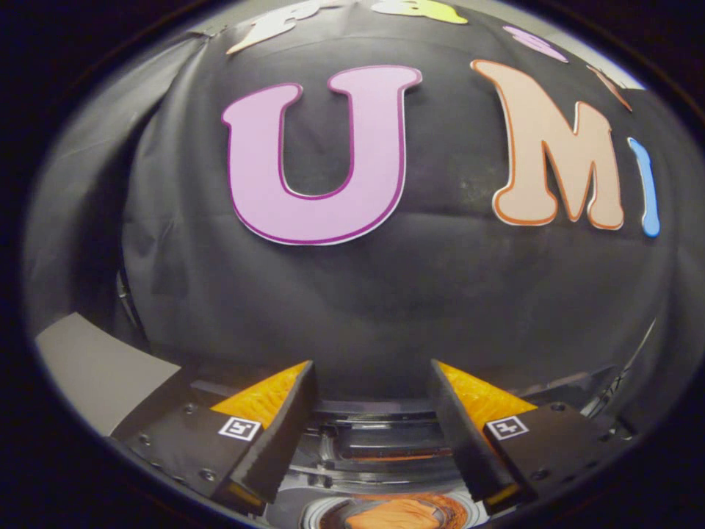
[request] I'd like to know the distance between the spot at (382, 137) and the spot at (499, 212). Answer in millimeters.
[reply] Somewhere around 173mm.
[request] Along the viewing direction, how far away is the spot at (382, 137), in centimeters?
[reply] 24.4cm.
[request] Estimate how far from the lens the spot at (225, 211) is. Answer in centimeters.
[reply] 29.4cm, roughly.
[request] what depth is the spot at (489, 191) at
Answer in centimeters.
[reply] 24.4cm or so.
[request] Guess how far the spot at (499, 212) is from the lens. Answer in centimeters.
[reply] The camera is 24.7cm from the spot at (499, 212).
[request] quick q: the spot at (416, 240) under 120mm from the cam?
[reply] No
